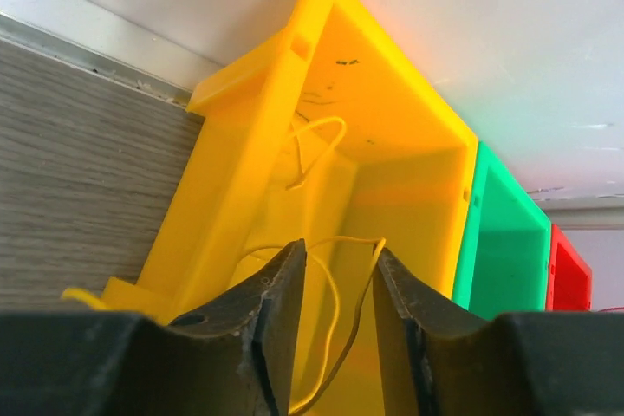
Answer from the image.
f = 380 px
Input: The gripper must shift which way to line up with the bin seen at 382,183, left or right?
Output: Right, no doubt.
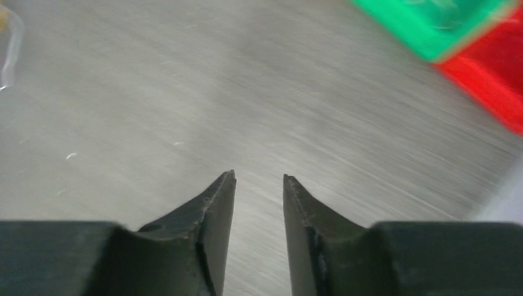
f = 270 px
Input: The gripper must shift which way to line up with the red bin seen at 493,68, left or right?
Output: Right, no doubt.
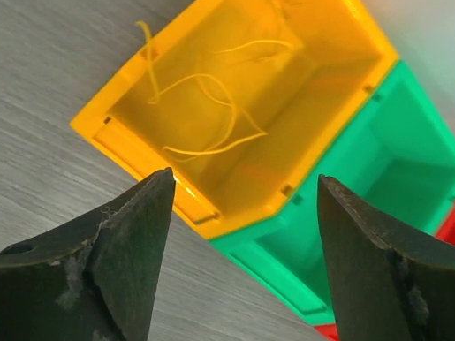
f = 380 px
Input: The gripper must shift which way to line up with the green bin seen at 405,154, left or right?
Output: Right, no doubt.
